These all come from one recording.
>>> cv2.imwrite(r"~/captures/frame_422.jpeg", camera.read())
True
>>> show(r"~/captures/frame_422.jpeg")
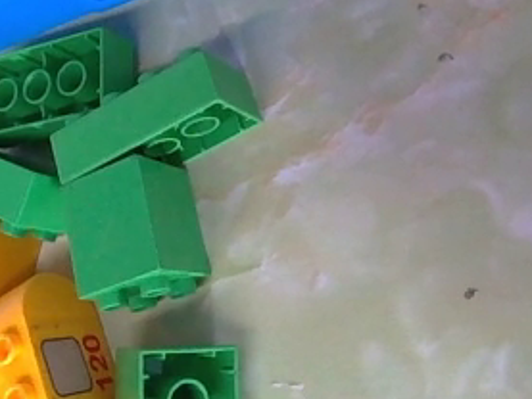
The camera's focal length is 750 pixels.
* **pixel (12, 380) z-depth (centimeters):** 24
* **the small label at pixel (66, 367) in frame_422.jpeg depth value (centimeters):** 24
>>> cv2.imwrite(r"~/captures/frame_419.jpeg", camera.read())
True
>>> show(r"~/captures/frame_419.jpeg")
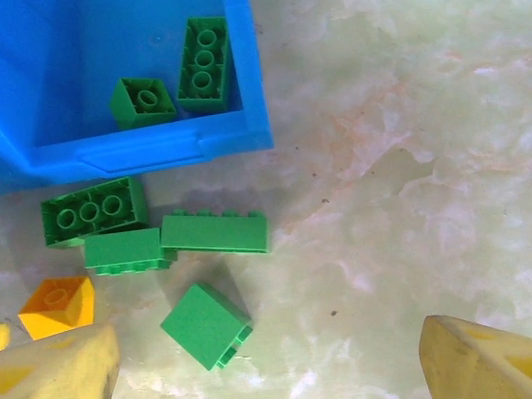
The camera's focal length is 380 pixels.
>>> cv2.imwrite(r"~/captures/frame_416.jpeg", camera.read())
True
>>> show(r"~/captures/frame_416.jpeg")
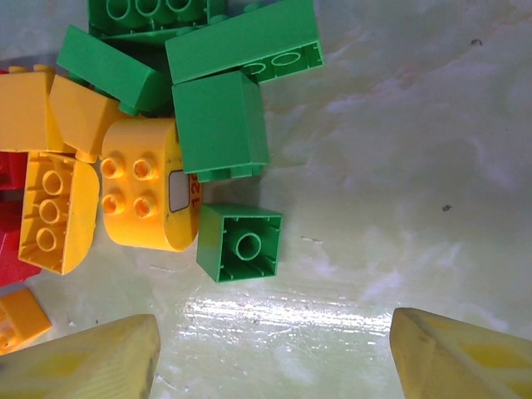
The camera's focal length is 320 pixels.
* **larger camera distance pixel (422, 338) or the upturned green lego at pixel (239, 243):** upturned green lego at pixel (239, 243)
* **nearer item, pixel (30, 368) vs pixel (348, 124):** pixel (30, 368)
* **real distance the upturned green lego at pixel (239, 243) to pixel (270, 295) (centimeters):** 4
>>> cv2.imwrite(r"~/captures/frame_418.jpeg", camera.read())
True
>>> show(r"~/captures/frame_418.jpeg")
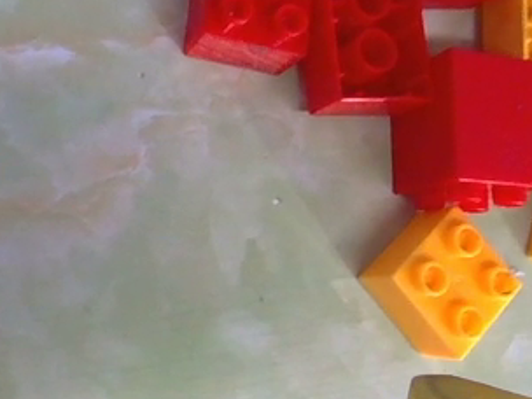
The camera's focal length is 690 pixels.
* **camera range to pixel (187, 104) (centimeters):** 20
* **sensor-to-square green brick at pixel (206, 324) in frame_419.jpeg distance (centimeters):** 21
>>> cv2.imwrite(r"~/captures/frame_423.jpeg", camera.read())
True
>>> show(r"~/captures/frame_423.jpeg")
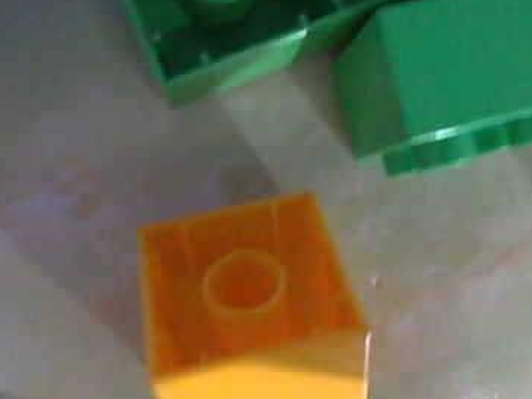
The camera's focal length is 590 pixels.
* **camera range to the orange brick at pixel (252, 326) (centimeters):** 9
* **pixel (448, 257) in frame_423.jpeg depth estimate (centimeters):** 11
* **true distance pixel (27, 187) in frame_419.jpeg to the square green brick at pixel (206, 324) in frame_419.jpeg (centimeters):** 15
